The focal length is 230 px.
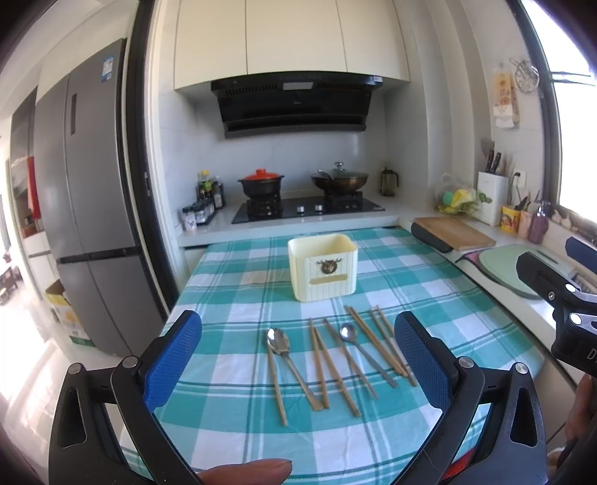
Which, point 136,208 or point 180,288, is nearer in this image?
point 136,208

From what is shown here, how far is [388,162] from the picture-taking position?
56.01 inches

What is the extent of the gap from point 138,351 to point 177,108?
1453mm

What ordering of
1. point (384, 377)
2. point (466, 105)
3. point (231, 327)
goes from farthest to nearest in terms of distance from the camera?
point (466, 105) > point (231, 327) > point (384, 377)

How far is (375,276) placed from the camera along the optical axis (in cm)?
65.1

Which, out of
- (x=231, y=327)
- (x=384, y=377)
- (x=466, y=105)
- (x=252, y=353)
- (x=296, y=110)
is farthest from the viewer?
(x=296, y=110)

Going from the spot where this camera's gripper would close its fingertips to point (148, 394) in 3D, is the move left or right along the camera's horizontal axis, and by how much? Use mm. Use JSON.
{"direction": "left", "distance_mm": 52}

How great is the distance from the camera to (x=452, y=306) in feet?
1.557

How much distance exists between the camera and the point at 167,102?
789mm

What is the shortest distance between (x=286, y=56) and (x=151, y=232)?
1.033m

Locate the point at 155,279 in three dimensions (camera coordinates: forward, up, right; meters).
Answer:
(0.925, -0.154, -0.660)

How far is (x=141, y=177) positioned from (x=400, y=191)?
141.1 cm

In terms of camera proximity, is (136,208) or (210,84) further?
(210,84)

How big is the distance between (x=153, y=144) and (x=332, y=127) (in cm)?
101.6

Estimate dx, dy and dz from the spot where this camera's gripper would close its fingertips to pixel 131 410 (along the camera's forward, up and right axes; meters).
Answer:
(-0.088, -0.014, -0.049)

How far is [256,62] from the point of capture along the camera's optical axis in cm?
83.7

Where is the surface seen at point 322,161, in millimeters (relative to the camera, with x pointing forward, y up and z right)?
(1429, 557, 169)

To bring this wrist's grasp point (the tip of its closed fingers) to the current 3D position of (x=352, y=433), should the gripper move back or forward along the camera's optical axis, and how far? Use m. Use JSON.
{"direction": "forward", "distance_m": 0.116}

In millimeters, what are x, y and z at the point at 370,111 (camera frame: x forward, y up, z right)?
(1317, 920, 503)

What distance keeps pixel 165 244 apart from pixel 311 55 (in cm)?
113.3

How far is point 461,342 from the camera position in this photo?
365 millimetres

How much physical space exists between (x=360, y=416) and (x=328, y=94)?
4.585 ft

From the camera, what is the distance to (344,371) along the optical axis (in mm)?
363

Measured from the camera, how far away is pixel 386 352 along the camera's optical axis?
0.387m

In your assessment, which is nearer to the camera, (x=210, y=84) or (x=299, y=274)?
(x=299, y=274)

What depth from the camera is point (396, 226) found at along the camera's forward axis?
1.015 metres

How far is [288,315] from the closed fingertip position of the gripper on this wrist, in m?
0.416
